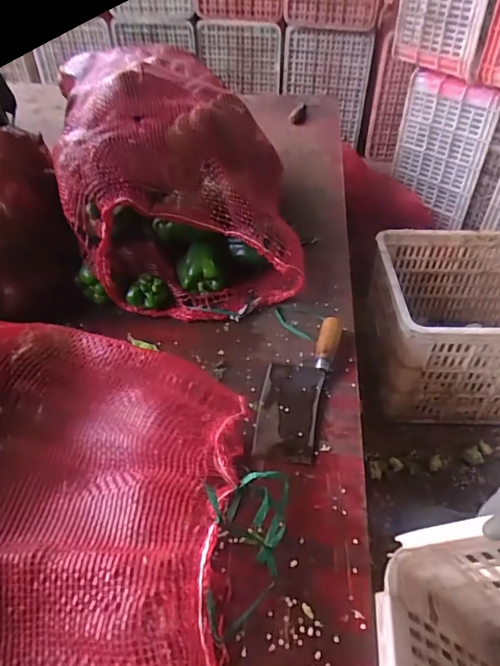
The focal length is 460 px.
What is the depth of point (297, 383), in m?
0.665
